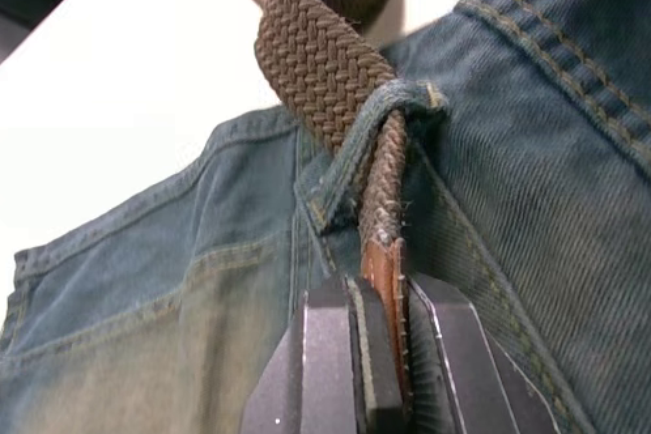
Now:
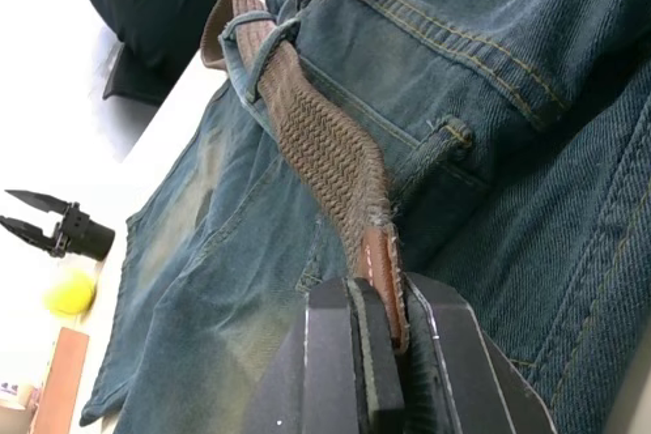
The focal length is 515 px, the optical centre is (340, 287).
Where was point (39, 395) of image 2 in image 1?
out of view
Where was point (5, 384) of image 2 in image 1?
out of view
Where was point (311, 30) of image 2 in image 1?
out of view
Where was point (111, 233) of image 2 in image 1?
out of view
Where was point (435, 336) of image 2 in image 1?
on the gripper
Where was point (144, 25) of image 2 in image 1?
out of view
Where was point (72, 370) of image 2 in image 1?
out of view
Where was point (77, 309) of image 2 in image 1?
out of view
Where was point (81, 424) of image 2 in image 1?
out of view
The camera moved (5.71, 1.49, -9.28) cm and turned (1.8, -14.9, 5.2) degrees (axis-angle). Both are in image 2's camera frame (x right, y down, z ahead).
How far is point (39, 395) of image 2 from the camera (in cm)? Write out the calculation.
In image 1: out of view, so can't triangulate
Depth ≈ 54.0 cm
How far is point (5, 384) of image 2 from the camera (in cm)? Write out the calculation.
In image 1: out of view, so can't triangulate
Depth ≈ 53.1 cm
